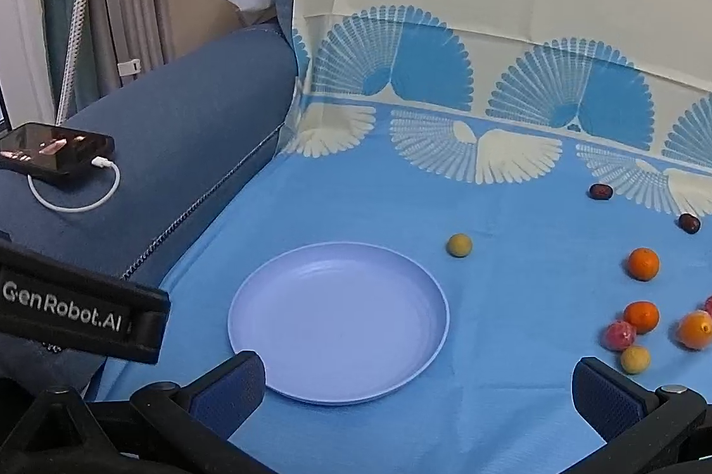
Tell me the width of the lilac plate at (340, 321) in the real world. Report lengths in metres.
Around 0.197 m across.
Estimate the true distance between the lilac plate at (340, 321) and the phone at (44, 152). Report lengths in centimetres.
34.1 cm or so.
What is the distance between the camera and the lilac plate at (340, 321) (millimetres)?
Somewhere near 429 mm.
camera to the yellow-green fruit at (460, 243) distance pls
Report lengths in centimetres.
Approximately 52.2 cm.
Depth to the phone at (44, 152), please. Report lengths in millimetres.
Estimated at 343 mm.
